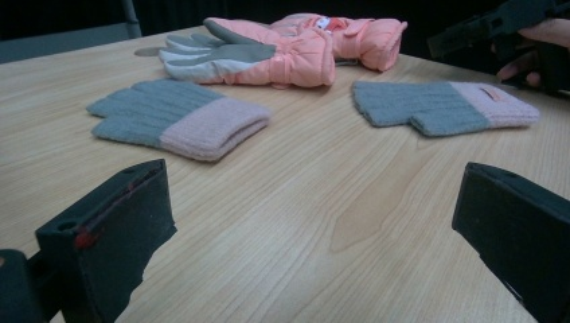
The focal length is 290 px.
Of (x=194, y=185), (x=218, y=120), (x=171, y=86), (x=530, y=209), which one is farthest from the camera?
(x=171, y=86)

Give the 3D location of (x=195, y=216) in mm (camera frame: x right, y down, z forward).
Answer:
(-53, 32, 172)

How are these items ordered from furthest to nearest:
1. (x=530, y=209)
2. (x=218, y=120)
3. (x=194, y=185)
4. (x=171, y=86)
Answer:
(x=171, y=86), (x=218, y=120), (x=194, y=185), (x=530, y=209)

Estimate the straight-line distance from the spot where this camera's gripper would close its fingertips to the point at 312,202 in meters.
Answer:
0.073

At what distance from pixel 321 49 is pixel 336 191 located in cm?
17.8

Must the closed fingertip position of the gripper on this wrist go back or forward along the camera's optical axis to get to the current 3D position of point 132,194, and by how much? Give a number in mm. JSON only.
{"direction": "back", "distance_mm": 41}

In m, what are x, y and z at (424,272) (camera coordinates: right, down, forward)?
(0.070, 0.055, 0.145)

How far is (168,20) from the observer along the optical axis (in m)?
1.198

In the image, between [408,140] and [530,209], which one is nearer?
[530,209]

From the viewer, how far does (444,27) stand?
0.480 meters

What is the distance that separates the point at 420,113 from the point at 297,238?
6.99 inches

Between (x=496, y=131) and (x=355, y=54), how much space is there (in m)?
0.183

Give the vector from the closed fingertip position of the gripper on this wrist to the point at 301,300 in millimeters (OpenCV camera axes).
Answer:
(-2, 56, 19)

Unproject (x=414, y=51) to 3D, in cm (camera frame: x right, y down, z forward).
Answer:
(22.7, -19.3, 50.9)

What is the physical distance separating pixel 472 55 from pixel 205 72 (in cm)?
38.2

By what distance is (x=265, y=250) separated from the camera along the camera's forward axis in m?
0.153

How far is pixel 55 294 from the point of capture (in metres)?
0.057

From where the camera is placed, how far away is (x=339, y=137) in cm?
24.6

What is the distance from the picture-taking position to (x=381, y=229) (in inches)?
6.57

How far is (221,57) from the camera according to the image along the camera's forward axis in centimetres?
31.3

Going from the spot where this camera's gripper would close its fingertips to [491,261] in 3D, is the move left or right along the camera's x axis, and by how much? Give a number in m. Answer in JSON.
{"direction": "right", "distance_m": 0.048}

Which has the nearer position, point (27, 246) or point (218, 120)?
point (27, 246)

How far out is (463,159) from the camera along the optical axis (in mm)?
225

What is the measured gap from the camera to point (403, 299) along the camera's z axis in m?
0.134

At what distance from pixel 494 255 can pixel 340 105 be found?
0.231 m

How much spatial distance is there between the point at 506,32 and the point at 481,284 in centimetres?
27.4

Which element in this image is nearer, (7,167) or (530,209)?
(530,209)
